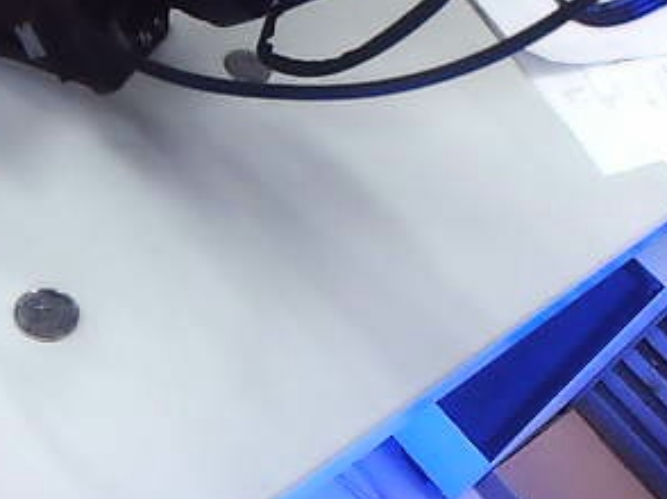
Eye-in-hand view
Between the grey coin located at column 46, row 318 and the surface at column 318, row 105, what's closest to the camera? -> grey coin located at column 46, row 318
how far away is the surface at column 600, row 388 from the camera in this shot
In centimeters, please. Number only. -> 134.4
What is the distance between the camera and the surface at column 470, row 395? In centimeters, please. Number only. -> 107.3
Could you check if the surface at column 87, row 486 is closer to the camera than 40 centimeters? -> Yes.
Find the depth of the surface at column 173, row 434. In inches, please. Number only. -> 11.8
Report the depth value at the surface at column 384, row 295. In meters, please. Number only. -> 0.361
